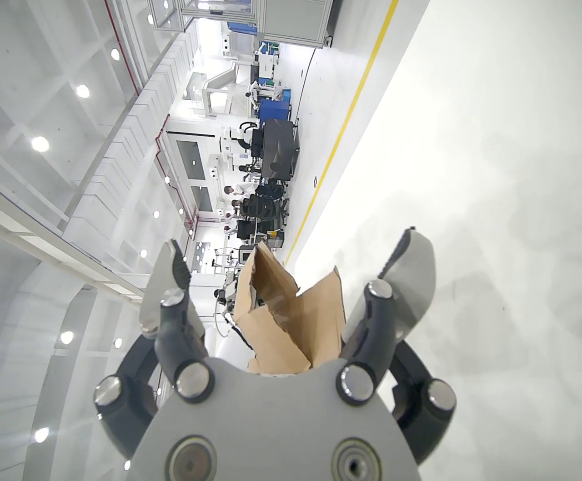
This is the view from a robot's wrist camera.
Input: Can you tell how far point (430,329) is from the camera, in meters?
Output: Approx. 0.23 m
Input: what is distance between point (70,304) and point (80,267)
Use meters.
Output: Approx. 0.99 m
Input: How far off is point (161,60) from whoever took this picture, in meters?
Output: Approx. 5.68 m
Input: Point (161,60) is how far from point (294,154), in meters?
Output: Approx. 5.62 m
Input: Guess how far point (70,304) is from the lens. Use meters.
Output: Approx. 3.94 m
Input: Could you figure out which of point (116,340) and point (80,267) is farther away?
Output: Point (116,340)
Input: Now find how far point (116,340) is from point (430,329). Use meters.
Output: Approx. 6.36 m
